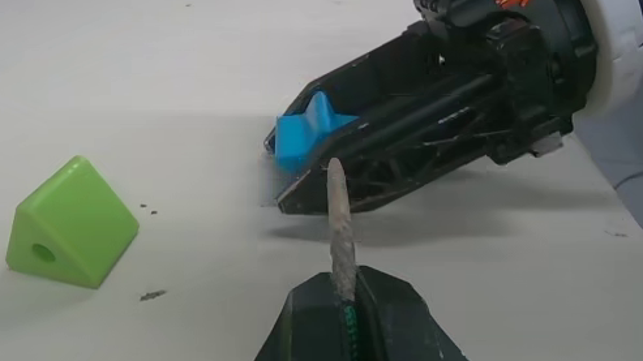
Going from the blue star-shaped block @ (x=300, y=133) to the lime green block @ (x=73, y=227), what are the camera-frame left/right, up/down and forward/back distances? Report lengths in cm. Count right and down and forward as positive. (-6.7, 3.4, -3.3)
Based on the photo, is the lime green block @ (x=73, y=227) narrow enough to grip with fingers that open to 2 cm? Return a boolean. false
